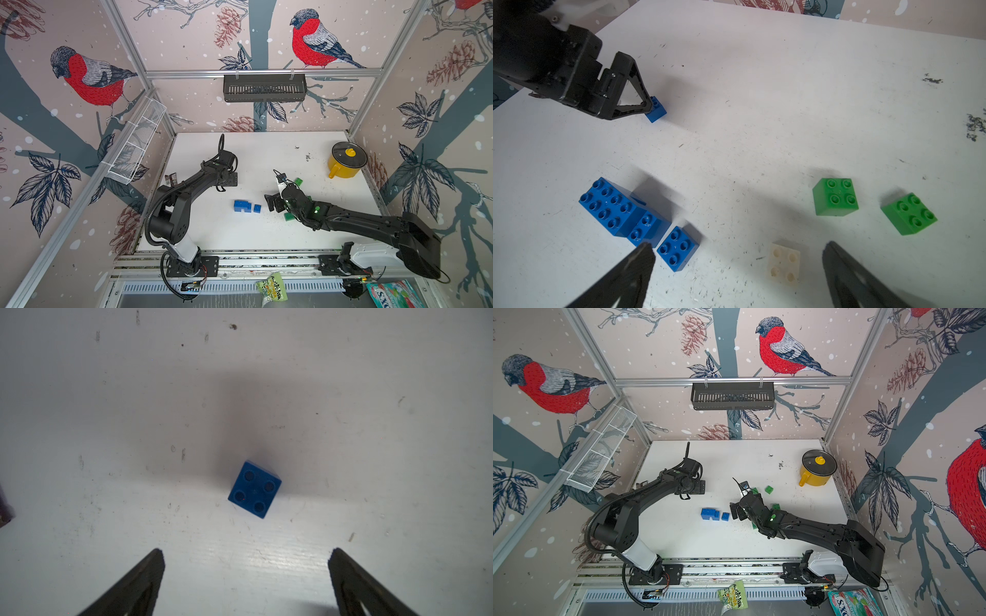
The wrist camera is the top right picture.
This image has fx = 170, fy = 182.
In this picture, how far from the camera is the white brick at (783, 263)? 17.6 cm
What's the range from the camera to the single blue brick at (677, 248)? 19.3 cm
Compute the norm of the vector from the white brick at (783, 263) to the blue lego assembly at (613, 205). 18.7 cm
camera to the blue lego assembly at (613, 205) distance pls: 18.4 cm
